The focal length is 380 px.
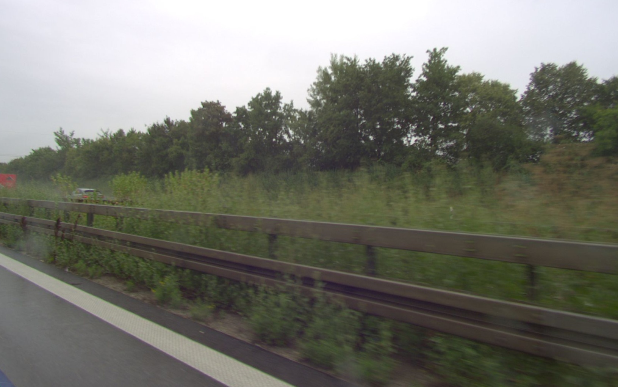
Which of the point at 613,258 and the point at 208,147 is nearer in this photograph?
the point at 613,258

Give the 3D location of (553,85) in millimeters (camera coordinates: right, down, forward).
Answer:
(17064, -7354, 27370)

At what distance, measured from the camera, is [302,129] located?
36955mm

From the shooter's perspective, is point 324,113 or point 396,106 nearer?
point 396,106

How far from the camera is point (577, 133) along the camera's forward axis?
1079 inches

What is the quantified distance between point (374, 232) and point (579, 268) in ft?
4.77

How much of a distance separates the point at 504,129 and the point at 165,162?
42.7 m

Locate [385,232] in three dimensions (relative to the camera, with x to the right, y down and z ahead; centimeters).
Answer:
(68, 33, 345)

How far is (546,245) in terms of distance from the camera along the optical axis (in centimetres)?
269

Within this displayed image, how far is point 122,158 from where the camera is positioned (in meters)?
59.2

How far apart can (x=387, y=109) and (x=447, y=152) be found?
6.00 metres

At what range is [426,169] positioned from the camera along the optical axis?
2898 centimetres

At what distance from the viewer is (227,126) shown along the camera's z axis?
49.2m

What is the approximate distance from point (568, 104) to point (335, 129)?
58.5 ft

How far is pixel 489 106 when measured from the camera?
29757 millimetres

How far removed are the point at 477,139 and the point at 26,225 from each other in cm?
2766

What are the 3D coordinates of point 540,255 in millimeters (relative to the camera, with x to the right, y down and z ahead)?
(1579, 409, 2711)

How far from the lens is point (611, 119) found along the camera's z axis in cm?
2371

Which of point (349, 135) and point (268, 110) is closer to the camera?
point (349, 135)

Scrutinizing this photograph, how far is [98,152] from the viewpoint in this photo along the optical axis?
67.3m

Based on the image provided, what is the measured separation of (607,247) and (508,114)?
30581mm

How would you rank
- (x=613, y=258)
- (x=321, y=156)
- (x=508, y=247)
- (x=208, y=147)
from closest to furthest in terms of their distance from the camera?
(x=613, y=258), (x=508, y=247), (x=321, y=156), (x=208, y=147)

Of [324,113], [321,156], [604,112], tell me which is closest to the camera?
[604,112]
